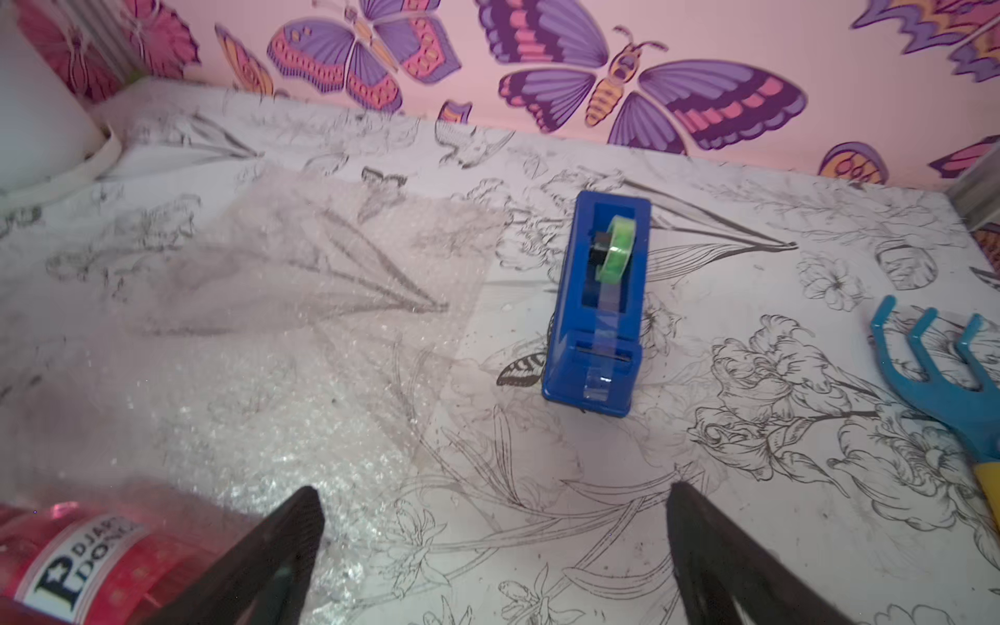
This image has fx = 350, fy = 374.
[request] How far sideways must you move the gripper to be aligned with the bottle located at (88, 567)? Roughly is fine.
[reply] 19cm left
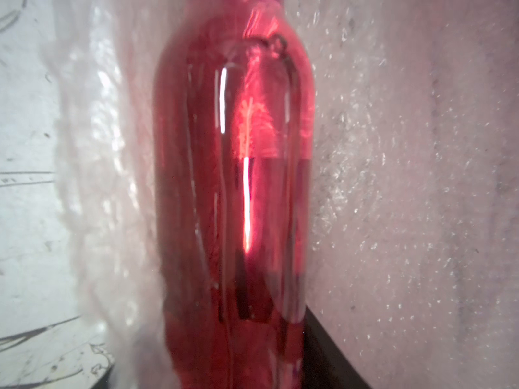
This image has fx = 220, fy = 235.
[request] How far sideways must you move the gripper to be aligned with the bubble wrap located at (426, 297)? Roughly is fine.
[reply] 14cm right
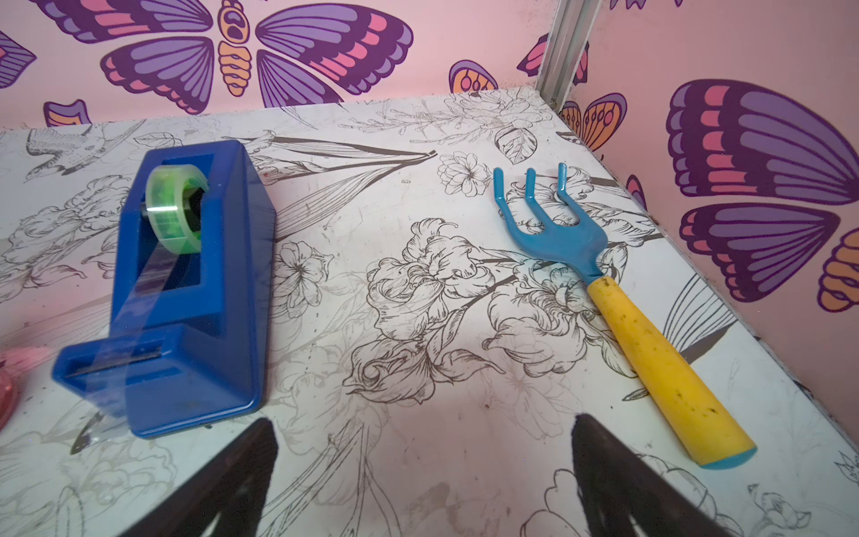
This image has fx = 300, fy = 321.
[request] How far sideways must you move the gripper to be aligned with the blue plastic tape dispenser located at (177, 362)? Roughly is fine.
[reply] 10cm left
